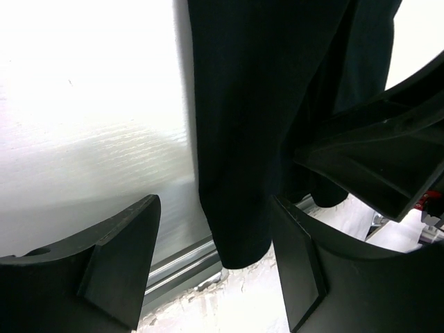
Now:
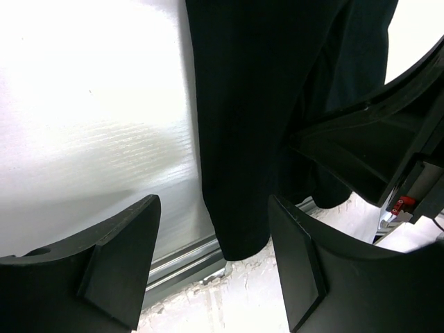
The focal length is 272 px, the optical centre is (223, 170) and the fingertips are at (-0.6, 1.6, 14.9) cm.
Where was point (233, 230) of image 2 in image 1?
[231, 236]
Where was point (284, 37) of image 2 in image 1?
[291, 23]
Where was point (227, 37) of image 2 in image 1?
[231, 21]
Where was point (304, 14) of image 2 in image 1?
out of view
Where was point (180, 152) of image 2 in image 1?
[175, 151]
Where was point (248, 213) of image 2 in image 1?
[247, 215]
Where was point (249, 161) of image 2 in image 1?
[250, 160]
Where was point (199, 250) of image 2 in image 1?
[193, 254]
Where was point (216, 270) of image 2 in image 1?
[211, 275]
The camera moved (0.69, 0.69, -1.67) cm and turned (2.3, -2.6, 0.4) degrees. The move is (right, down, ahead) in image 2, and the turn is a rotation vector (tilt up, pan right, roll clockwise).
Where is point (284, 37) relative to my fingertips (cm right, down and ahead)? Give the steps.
In image 1: (291, 23)
Lens distortion: small
With the camera's turn undone = (291, 23) rotated by (-2.3, 2.6, -0.4) degrees = (302, 35)
Parallax in x = 302 - 284 = 18 px
Pixels from centre = 302 - 223 = 79 px
Depth = (focal length * move right - pixels from centre * move ahead) / parallax = (272 * 0.69 - 79 * (-1.67)) / 18 = (187.68 - (-131.93)) / 18 = 319.61 / 18 = 17.8 cm
Right of the camera = (x - centre x) * depth / focal length = (284 - 223) * 17.8 / 272 = 4.0 cm
Down from the camera = (y - centre y) * depth / focal length = (37 - 170) * 17.8 / 272 = -8.7 cm
From the fingertips = (right, down, depth) - fingertips = (4.0, -8.7, 17.8) - (-0.6, 1.6, 14.9) = (4.6, -10.3, 2.9) cm
Between the fingers? no
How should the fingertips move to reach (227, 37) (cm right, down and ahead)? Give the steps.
In image 1: (231, 21)
Lens distortion: small
With the camera's turn undone = (231, 21) rotated by (-2.3, 2.6, -0.4) degrees = (242, 34)
Parallax in x = 242 - 227 = 15 px
Pixels from centre = 242 - 223 = 19 px
Depth = (focal length * move right - pixels from centre * move ahead) / parallax = (272 * 0.69 - 19 * (-1.67)) / 15 = (187.68 - (-31.73)) / 15 = 219.41 / 15 = 14.6 cm
Right of the camera = (x - centre x) * depth / focal length = (227 - 223) * 14.6 / 272 = 0.2 cm
Down from the camera = (y - centre y) * depth / focal length = (37 - 170) * 14.6 / 272 = -7.1 cm
From the fingertips = (right, down, depth) - fingertips = (0.2, -7.1, 14.6) - (-0.6, 1.6, 14.9) = (0.8, -8.7, -0.3) cm
Between the fingers? no
